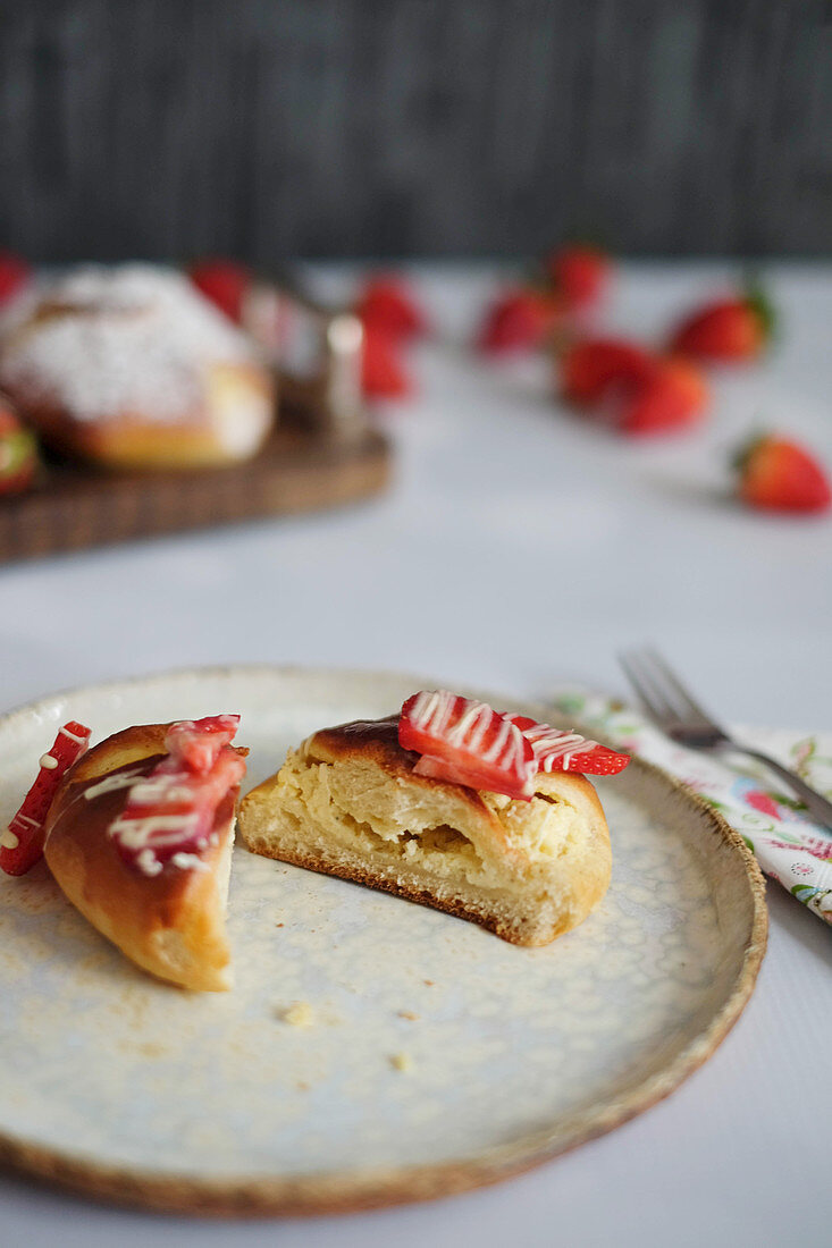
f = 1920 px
Which is the more distant of the surface at column 591, row 848 and the whole strawberry seen at column 725, row 329?
A. the whole strawberry seen at column 725, row 329
B. the surface at column 591, row 848
A
Camera distance of the surface at column 23, row 917?
A. 67.1 cm
B. 41.6 cm
B
Need depth of the cut pastry piece seen at column 446, row 816 from the camera.
A. 81.9 cm
B. 43.3 cm
B
What distance separates the surface at column 126, row 34 from the camera?
A. 174.6 cm
B. 50.1 cm
C. 76.0 cm
D. 115.2 cm
D
Camera-to-surface at column 125, row 544 range?
A. 35.0 cm
B. 65.3 cm
B
Judging from the image, how far is the cut pastry piece seen at column 446, row 816 from the whole strawberry seen at column 725, row 329?
A. 93.9 cm
B. 56.1 cm
B
